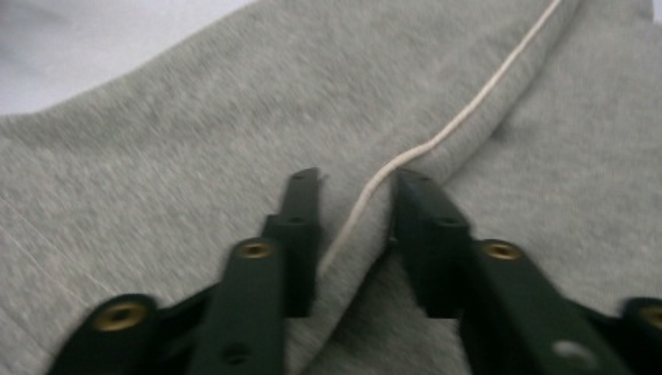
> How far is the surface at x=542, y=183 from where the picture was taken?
144 mm
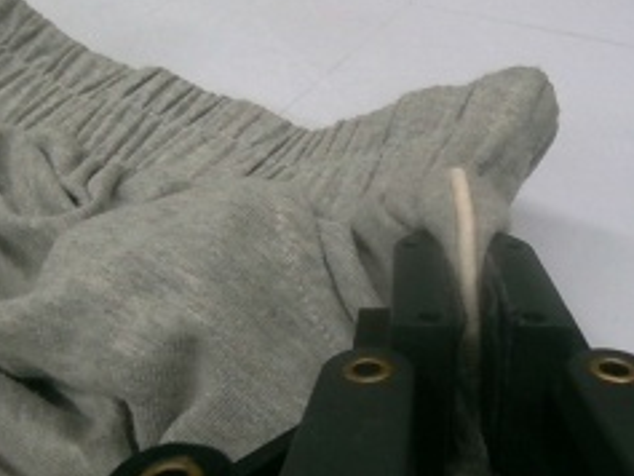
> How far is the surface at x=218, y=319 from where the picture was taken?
123 mm
